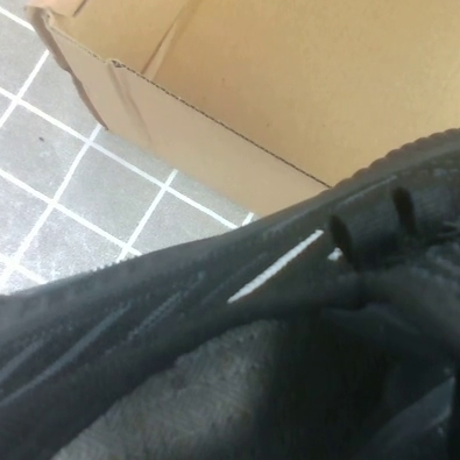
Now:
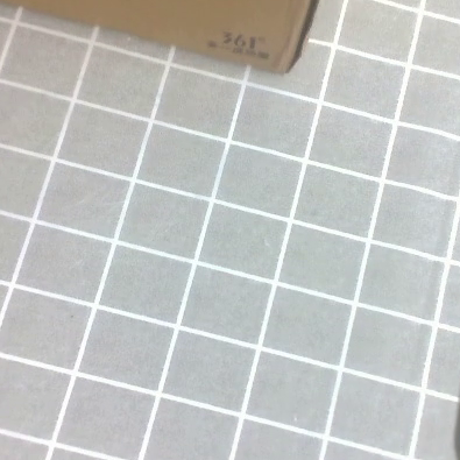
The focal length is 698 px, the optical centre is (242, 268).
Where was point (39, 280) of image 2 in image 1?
out of view
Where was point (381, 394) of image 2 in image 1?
out of view
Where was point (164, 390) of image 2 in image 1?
out of view
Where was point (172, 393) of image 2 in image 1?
out of view
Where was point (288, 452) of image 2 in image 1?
out of view
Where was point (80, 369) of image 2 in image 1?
out of view
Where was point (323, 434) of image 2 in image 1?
out of view
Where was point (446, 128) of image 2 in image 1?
out of view
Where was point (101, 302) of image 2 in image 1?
out of view
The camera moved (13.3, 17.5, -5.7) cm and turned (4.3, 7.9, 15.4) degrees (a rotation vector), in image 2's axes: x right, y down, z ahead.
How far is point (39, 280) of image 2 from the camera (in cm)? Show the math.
Same point in image 1: out of view, so can't triangulate
Depth by eye ≈ 40.1 cm
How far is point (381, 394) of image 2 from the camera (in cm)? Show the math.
Same point in image 1: out of view, so can't triangulate
Depth by eye ≈ 40.0 cm
